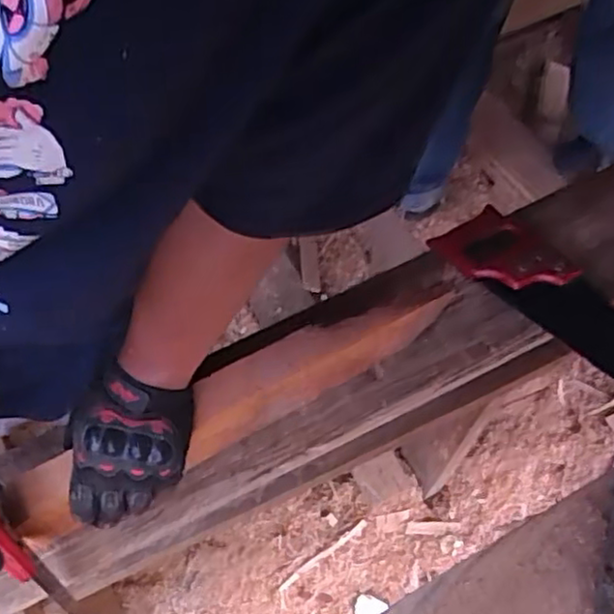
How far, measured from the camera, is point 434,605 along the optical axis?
2.038ft

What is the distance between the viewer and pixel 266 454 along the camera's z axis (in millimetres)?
708

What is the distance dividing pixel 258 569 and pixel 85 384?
0.819 m

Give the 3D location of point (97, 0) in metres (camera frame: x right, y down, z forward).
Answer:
(-0.061, -0.085, 0.219)

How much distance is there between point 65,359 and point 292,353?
21.7cm

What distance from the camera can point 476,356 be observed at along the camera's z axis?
78.2cm

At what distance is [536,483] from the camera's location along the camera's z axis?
136.9 cm

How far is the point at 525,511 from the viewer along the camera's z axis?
4.433 feet

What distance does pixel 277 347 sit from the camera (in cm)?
65.7

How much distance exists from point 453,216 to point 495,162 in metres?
0.140

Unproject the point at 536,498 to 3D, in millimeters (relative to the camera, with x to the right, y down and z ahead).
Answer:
(457, 389, 1353)

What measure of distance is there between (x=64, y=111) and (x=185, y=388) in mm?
387

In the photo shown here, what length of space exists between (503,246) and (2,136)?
649 mm

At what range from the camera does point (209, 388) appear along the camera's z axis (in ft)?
2.102

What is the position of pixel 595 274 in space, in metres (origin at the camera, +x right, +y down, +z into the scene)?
(0.322, -0.027, 0.823)

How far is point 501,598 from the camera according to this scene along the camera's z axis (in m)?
0.630

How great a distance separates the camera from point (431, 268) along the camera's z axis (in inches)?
31.96
